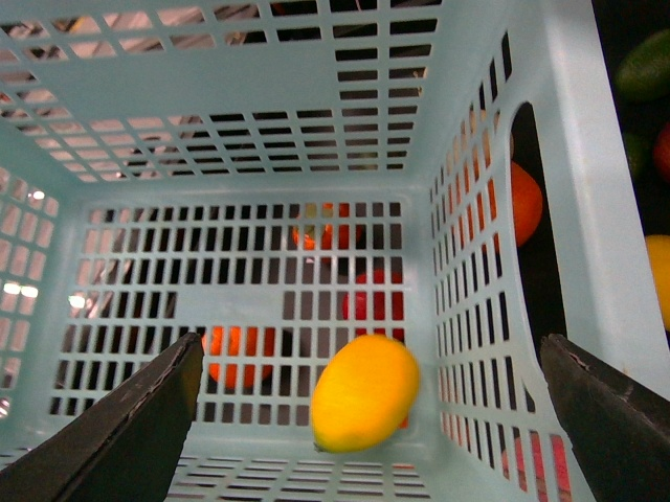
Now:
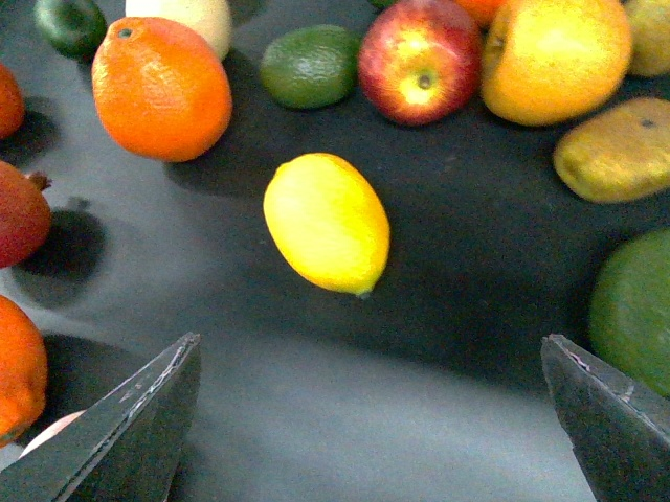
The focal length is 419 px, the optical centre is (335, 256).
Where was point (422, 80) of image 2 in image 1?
out of view
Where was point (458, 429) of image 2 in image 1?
out of view
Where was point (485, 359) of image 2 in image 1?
out of view
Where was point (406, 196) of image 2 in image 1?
out of view
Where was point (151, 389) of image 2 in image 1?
on the gripper
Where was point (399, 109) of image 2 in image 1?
out of view
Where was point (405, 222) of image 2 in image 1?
out of view
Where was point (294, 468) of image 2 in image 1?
out of view
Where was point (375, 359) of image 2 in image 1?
out of view
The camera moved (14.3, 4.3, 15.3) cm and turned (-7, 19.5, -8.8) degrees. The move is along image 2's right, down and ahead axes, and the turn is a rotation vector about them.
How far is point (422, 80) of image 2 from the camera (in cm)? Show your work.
In image 1: out of view, so can't triangulate
Estimated depth ≈ 27.0 cm
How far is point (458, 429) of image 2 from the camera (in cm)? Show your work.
In image 1: out of view, so can't triangulate
Estimated depth ≈ 22.2 cm
